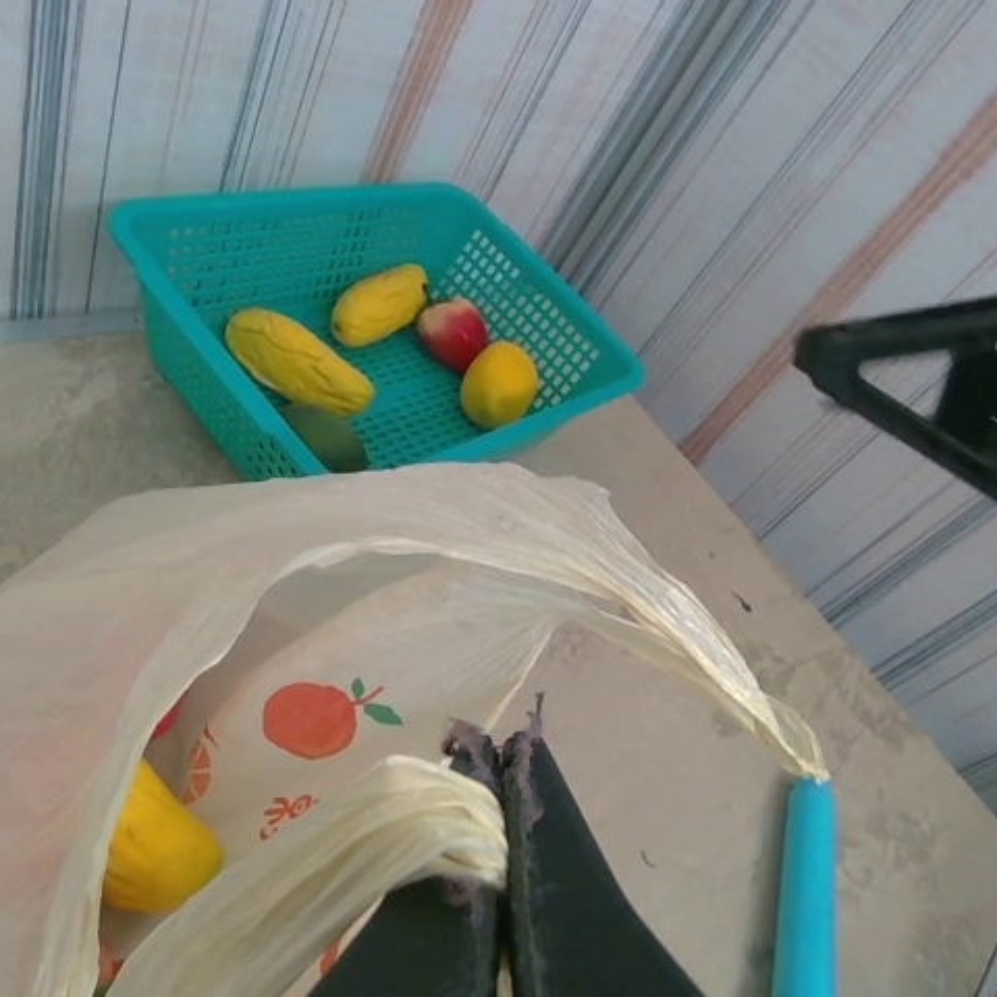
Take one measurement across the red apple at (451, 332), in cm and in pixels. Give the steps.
True size ≈ 5.7 cm
Opposite edges: (430, 354), (476, 308)
Apparent size = √((476 − 430)² + (354 − 308)²) = 65 px
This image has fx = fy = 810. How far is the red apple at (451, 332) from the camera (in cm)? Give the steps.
Distance from the camera = focal length × true size ÷ apparent size = 810 × 5.7 ÷ 65 = 71.0 cm
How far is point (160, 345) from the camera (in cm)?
54.3
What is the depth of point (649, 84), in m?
0.786
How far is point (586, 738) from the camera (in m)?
0.545
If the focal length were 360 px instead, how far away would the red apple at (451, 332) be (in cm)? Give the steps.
Distance from the camera = focal length × true size ÷ apparent size = 360 × 5.7 ÷ 65 = 31.6 cm
